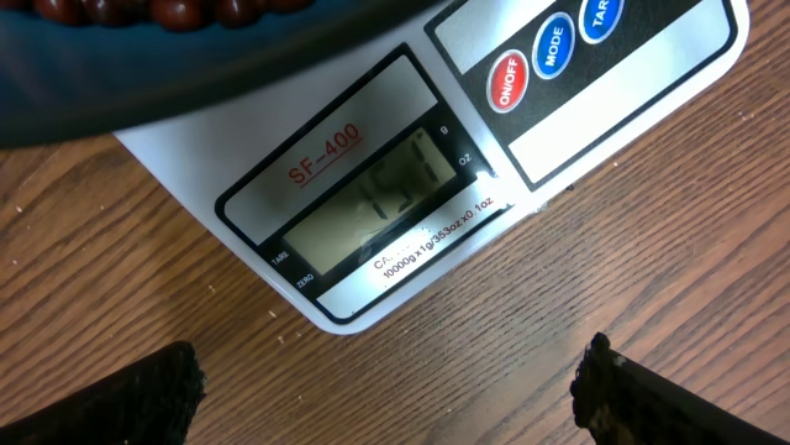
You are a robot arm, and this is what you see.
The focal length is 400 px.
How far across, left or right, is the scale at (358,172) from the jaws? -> left: 1.0 centimeters
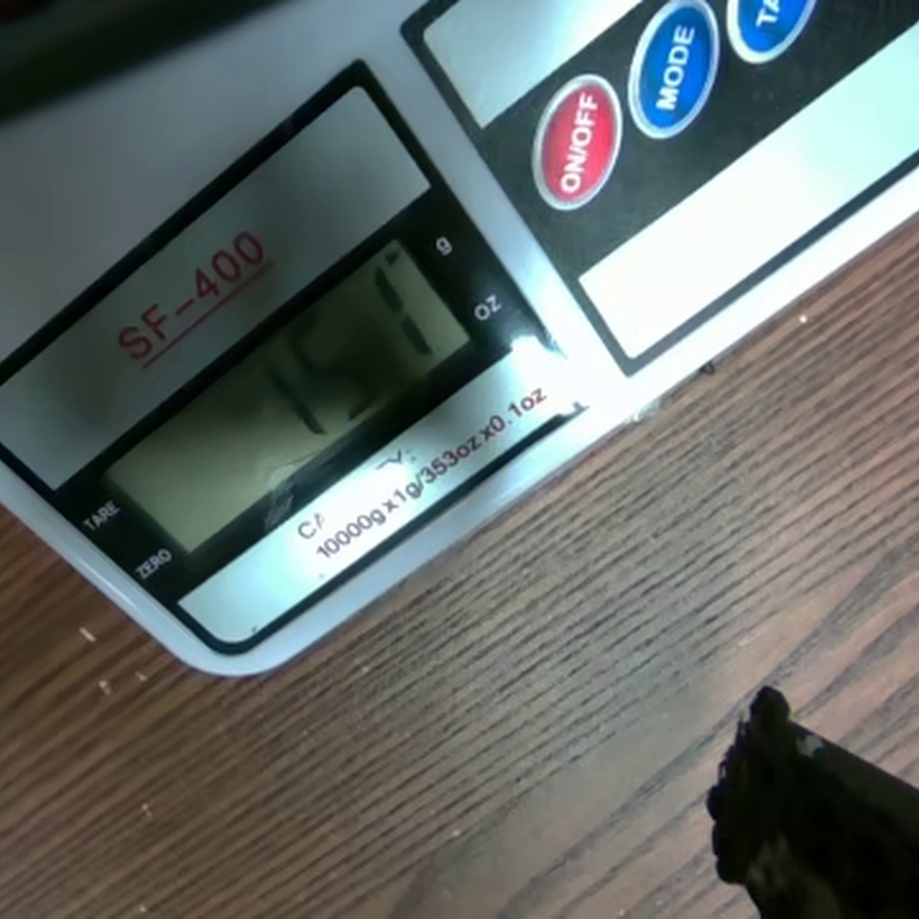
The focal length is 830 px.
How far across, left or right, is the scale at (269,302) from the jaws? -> left: 0.9 centimeters
